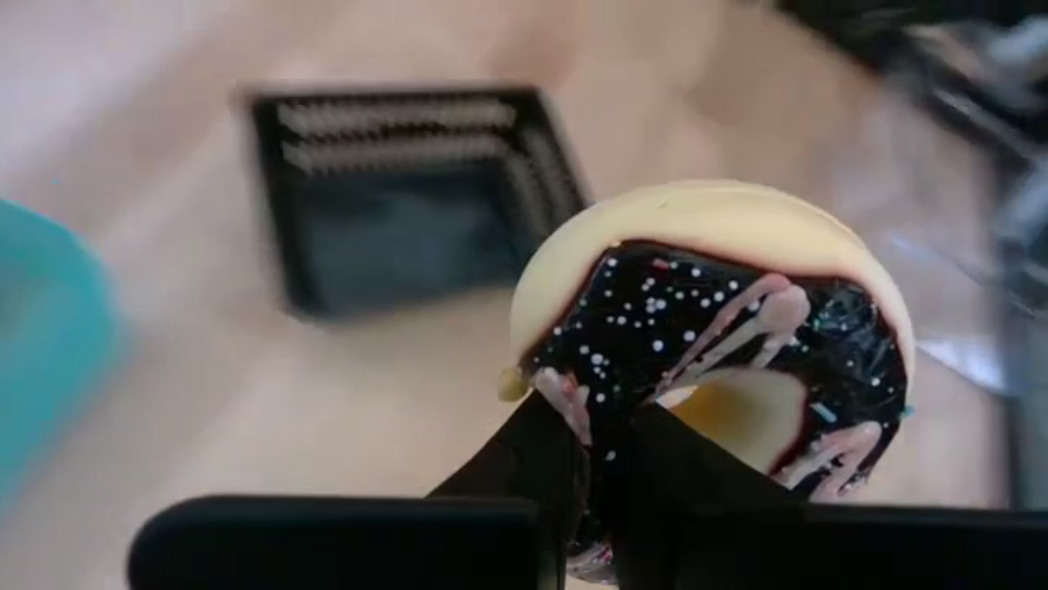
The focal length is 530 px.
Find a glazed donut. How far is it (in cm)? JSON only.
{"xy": [708, 300], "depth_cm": 8.6}
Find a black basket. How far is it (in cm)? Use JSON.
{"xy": [423, 189], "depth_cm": 31.0}
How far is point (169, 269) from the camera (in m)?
0.252
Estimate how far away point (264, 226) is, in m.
0.276
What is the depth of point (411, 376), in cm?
27.2
